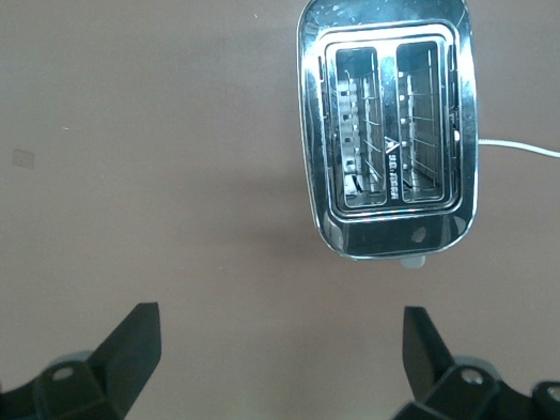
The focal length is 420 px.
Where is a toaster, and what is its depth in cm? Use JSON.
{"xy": [390, 115], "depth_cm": 36.2}
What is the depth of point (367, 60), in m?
0.370
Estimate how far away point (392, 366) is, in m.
0.598
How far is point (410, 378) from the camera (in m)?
0.141
